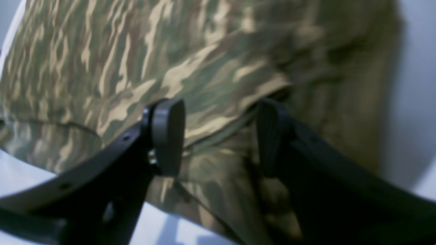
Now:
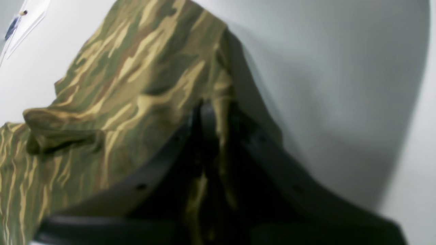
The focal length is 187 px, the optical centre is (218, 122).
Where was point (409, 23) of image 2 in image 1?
out of view
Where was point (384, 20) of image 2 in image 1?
out of view
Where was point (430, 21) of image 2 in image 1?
out of view
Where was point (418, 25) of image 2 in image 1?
out of view
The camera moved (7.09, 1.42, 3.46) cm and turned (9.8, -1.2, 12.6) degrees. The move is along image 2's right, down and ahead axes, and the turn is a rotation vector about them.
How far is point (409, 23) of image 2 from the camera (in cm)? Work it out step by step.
In image 1: out of view, so can't triangulate
Estimated depth: about 8.8 cm
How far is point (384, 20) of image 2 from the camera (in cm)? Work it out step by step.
In image 1: out of view, so can't triangulate
Estimated depth: about 9.3 cm
